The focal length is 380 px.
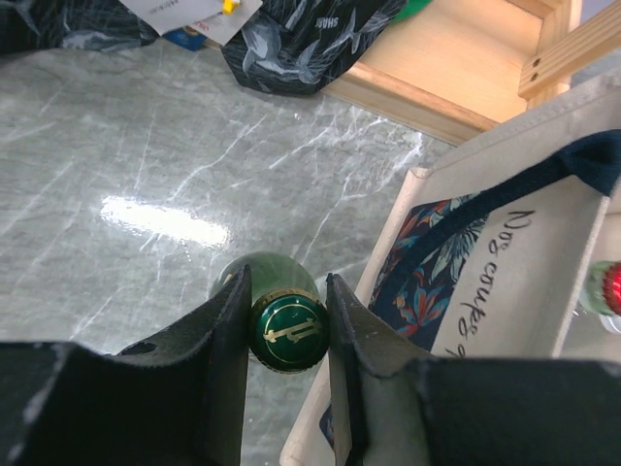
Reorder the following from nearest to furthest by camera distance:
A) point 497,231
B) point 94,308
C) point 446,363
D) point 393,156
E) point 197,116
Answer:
1. point 446,363
2. point 497,231
3. point 94,308
4. point 197,116
5. point 393,156

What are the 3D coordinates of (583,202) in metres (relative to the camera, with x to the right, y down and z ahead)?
(0.135, -0.016, 0.185)

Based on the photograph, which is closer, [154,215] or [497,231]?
[497,231]

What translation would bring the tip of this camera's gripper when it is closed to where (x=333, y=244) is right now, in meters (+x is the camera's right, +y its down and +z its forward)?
(0.031, -0.008, 0.256)

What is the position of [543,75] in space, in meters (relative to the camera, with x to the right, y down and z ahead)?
(0.280, -0.191, 0.448)

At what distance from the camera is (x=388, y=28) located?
1.461ft

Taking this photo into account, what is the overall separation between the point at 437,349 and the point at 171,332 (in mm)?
198

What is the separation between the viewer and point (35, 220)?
33.8 centimetres

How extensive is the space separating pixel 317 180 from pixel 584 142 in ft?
0.85

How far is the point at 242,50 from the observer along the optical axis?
0.36 m

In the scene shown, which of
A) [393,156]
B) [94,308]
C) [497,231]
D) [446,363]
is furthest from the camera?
[393,156]

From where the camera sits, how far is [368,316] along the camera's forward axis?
0.336 feet

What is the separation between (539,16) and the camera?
504 mm

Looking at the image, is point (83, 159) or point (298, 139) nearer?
point (83, 159)

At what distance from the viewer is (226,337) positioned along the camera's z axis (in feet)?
0.28

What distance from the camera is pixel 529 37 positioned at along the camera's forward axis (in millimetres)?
499

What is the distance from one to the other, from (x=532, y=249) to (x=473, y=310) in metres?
0.05

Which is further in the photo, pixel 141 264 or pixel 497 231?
pixel 141 264

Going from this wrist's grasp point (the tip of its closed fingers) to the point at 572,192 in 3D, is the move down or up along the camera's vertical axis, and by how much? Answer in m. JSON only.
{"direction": "up", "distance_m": 0.040}

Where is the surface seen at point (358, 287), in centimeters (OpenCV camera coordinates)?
(5.2, 5.6, 40.4)

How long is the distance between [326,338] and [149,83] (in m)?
0.38

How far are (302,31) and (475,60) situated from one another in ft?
0.85

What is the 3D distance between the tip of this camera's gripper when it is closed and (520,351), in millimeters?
121

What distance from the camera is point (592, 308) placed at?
0.649ft

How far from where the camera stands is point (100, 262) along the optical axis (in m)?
0.35

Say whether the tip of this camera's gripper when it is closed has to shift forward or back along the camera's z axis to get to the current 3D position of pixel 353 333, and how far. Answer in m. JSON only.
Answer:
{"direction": "back", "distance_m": 0.063}

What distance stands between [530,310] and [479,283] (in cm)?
4.8
